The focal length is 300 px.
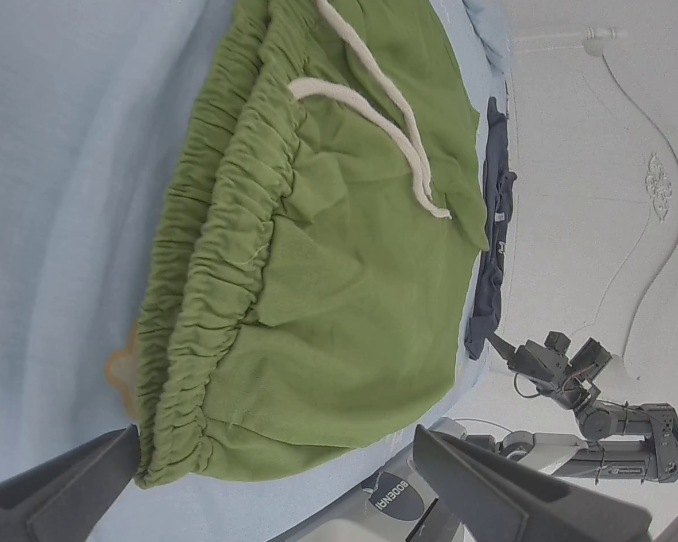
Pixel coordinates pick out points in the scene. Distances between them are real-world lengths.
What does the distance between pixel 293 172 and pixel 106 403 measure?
11.1 cm

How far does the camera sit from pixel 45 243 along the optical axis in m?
0.059

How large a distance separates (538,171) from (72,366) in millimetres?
1266

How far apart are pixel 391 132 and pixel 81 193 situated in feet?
0.524

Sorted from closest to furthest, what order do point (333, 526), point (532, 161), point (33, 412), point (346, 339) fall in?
1. point (33, 412)
2. point (346, 339)
3. point (333, 526)
4. point (532, 161)

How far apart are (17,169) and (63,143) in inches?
0.63

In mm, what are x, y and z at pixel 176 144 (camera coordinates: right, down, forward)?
(-58, -48, 95)

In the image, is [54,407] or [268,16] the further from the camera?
[268,16]

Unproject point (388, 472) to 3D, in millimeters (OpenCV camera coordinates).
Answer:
(68, 238, 315)

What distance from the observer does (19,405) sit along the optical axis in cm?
5.0

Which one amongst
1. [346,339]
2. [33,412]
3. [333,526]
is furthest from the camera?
[333,526]

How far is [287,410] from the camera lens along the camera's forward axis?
0.410ft

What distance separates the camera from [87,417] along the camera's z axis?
0.070 m

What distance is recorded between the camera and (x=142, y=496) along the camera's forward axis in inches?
3.38

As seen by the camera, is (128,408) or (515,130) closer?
(128,408)

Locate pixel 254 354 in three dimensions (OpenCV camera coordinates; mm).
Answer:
(-32, 32, 109)

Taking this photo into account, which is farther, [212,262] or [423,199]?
[423,199]

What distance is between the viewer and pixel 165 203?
8.3 cm

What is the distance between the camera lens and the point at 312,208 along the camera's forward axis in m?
0.123

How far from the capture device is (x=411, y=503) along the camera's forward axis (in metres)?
0.270

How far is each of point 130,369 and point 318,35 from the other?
168 millimetres

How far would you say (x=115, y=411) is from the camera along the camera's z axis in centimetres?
7.9
